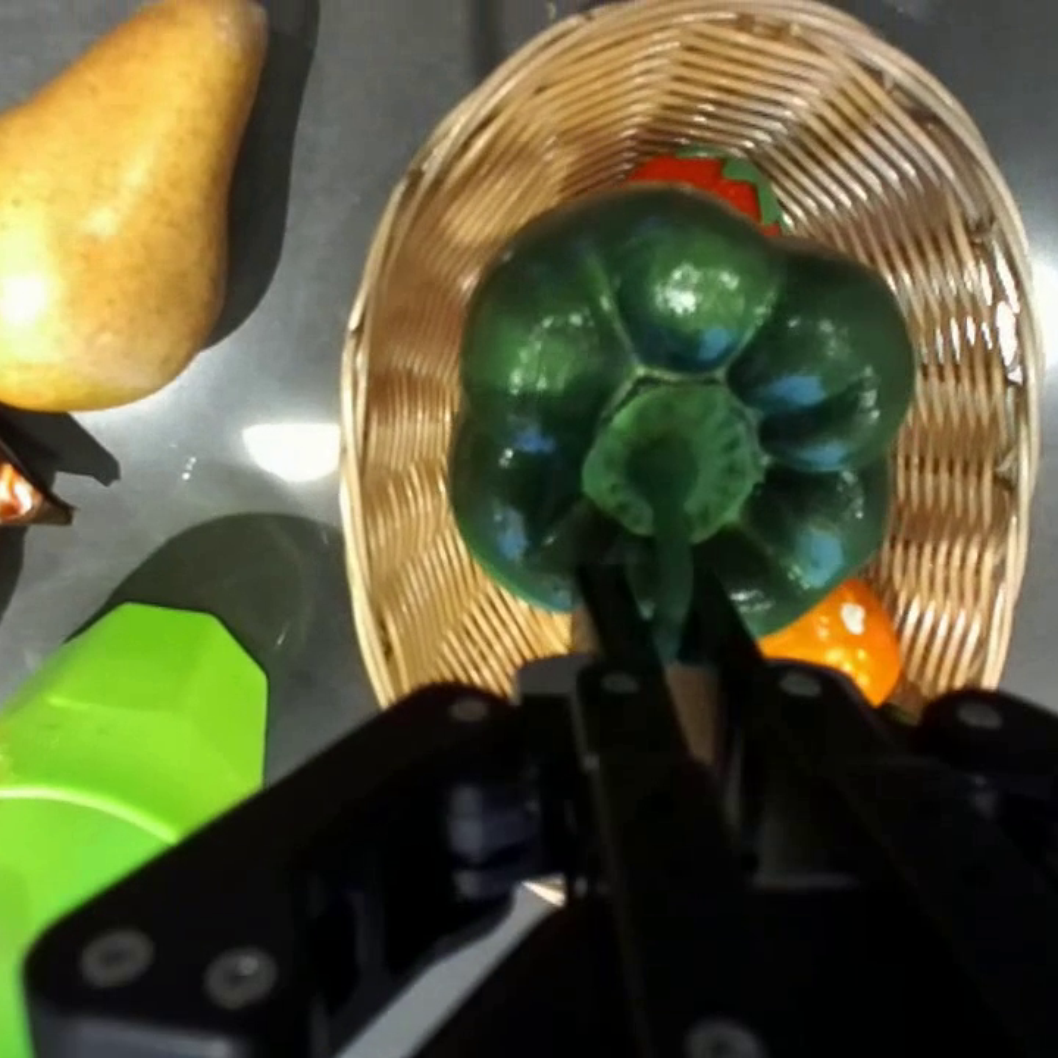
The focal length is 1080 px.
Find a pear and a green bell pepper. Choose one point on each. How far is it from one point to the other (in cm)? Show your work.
Pear: at (56, 252), depth ≈ 21.9 cm
Green bell pepper: at (689, 357), depth ≈ 17.4 cm
Difference in the image plane ≈ 12.2 cm
Depth difference = 21.9 - 17.4 = 4.5 cm
Straight-line distance = √(difference in the image plane² + depth difference²) = √(12.2² + 4.5²) = 13.0 cm
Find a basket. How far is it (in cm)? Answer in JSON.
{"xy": [761, 78], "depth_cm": 23.2}
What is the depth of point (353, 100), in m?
0.269
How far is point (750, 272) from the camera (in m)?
0.170
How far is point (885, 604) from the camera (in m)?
0.296
